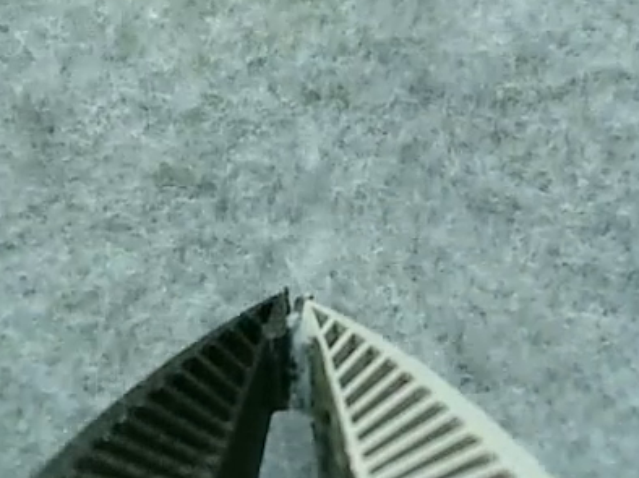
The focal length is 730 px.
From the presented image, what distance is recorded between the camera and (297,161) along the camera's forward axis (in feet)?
0.44

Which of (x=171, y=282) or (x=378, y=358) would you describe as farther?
(x=171, y=282)

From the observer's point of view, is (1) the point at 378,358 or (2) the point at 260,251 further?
(2) the point at 260,251

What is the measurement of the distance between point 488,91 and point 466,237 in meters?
0.03

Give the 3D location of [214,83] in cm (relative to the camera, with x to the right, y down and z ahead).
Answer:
(-1.9, -2.9, 13.5)

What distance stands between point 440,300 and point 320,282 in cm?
2.2

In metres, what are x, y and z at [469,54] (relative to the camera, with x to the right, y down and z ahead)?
(0.028, -0.034, 0.133)

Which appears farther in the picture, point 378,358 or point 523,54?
point 523,54

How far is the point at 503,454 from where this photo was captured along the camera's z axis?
91 mm

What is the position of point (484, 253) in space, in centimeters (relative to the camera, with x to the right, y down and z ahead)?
(3.0, 0.3, 13.1)

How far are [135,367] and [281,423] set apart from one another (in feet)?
0.09

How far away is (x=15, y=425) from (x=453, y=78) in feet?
0.33

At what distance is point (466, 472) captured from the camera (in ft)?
0.29

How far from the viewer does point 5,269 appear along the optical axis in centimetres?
13.5

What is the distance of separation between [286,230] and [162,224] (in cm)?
2.3

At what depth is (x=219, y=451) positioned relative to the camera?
0.311 feet

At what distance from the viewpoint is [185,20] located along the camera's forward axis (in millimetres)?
137

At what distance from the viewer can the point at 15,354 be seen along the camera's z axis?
0.13 metres

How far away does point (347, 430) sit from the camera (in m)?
0.10

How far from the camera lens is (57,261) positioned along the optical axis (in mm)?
135
